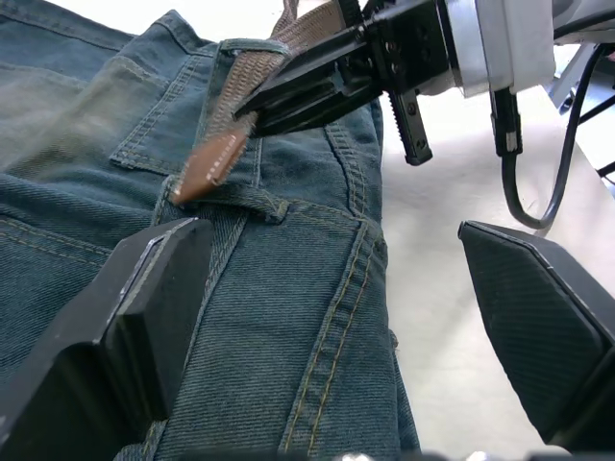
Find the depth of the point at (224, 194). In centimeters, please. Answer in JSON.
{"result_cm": 20.6}

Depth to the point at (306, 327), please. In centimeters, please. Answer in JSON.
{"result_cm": 17.8}

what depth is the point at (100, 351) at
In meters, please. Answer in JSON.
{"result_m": 0.056}

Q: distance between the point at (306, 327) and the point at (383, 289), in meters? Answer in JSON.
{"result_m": 0.051}

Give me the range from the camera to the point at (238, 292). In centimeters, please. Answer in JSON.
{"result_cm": 18.7}

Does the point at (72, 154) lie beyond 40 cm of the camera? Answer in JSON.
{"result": false}

